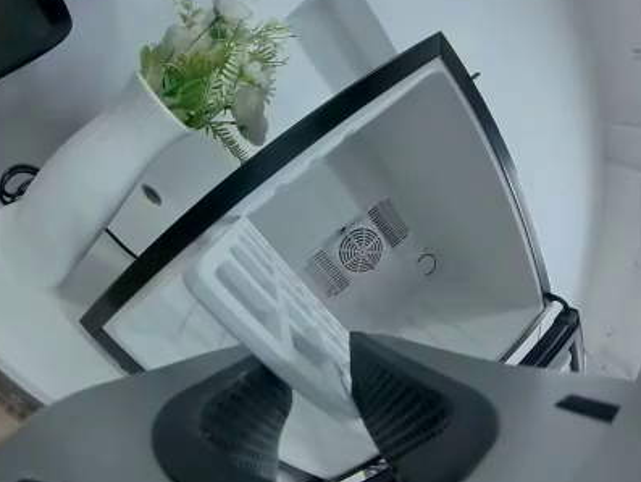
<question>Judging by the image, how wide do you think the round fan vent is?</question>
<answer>approximately 7.7 cm</answer>
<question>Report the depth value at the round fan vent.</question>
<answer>approximately 42.2 cm</answer>
